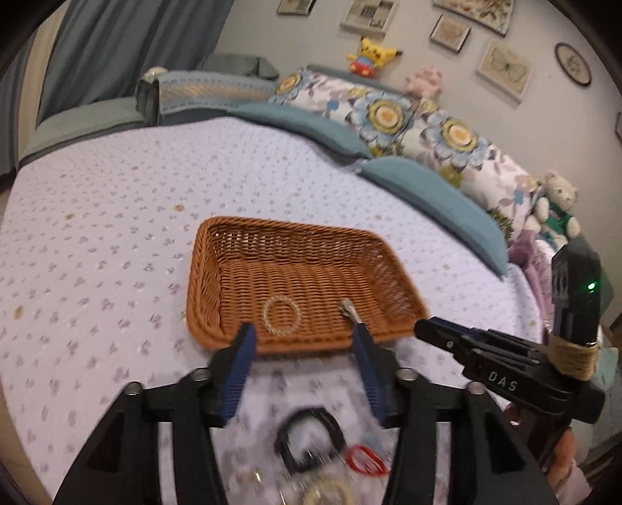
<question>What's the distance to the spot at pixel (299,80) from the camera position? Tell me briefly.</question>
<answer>Around 38.5 inches.</answer>
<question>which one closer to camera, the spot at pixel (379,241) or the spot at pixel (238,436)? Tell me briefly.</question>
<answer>That's the spot at pixel (238,436).</answer>
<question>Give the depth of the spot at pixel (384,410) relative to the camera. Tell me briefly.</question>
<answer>I'd say 2.7 inches.</answer>
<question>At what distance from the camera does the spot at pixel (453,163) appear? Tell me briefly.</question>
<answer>It's about 29.5 inches away.</answer>
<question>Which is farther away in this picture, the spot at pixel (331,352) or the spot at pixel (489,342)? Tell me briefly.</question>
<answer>That would be the spot at pixel (331,352).</answer>
